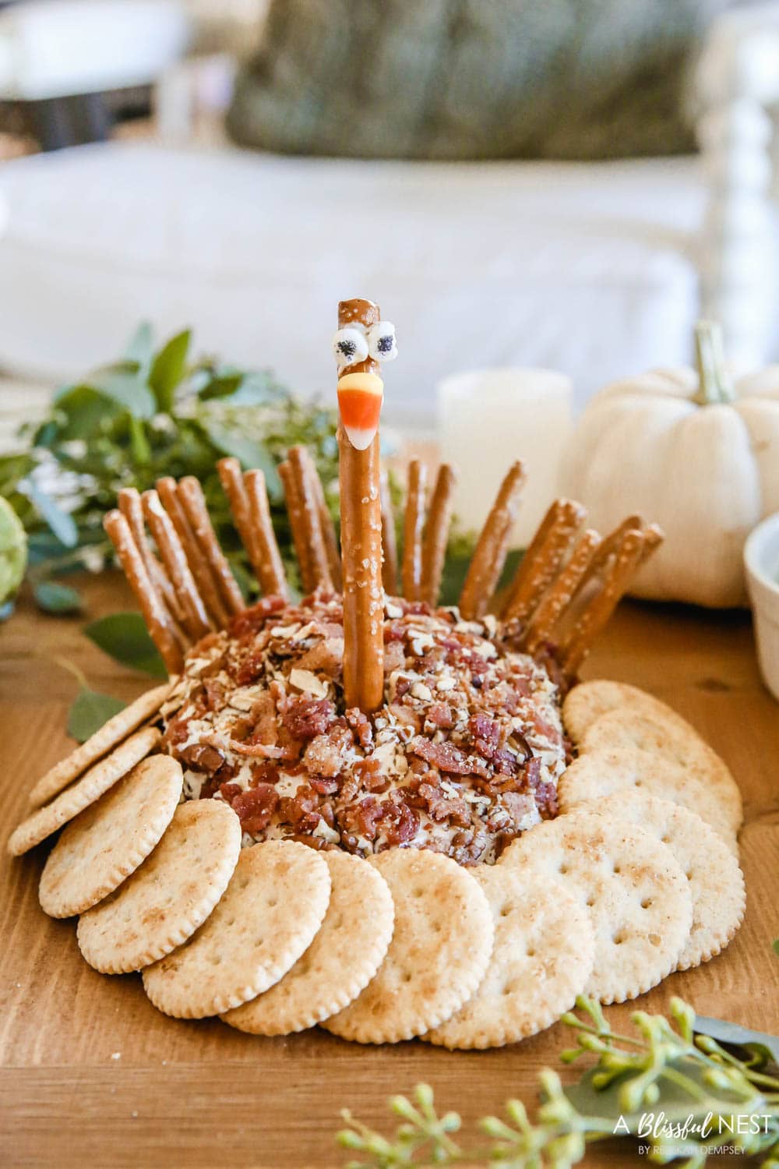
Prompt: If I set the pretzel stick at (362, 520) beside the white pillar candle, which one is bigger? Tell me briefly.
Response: Probably the pretzel stick.

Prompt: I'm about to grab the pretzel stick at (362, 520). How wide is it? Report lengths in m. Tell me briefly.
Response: Close to 0.012 metres.

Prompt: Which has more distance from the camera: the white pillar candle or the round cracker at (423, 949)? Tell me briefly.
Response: It's the white pillar candle.

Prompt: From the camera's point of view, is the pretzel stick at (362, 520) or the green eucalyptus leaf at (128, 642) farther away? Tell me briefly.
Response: It's the green eucalyptus leaf.

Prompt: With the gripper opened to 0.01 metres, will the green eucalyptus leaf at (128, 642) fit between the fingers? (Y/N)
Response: N

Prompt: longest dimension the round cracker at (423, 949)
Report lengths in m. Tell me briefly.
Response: Best guess, 0.056 metres.

